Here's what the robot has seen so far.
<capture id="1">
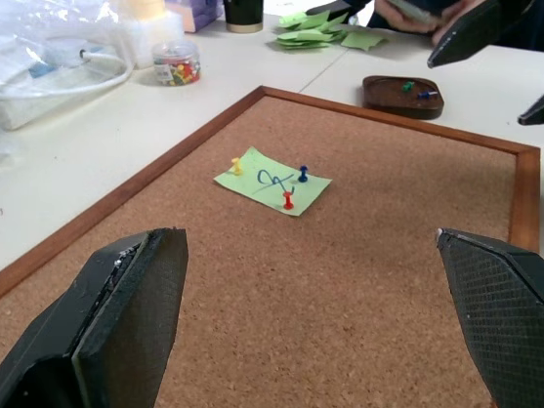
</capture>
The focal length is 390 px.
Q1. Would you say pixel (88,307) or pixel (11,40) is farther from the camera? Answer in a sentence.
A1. That's pixel (11,40).

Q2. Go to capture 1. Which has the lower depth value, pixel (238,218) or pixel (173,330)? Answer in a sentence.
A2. Pixel (173,330) is nearer.

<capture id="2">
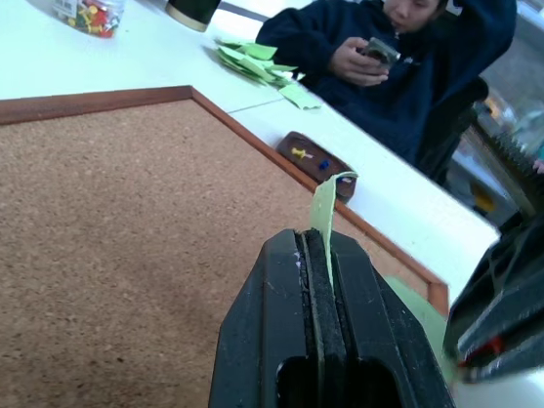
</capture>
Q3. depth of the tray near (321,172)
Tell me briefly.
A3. 37.9 centimetres.

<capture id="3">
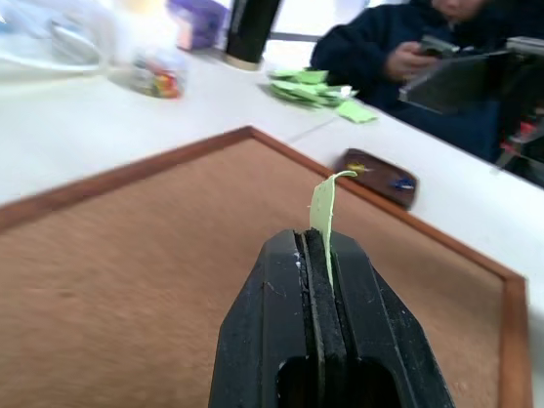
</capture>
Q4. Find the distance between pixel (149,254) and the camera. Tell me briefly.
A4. About 22.0 centimetres from the camera.

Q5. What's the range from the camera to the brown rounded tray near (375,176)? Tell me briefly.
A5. Roughly 40.7 centimetres from the viewpoint.

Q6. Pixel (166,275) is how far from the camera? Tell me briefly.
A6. Looks like 21.1 centimetres.

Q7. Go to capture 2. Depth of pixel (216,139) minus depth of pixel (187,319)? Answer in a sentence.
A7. Pixel (216,139) is 15.0 centimetres farther back.

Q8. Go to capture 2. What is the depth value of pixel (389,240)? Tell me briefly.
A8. Estimated at 33.6 centimetres.

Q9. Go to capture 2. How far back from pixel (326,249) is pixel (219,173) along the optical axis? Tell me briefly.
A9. 19.4 centimetres.

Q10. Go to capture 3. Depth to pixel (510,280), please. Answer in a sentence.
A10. It's roughly 31.9 centimetres from the lens.

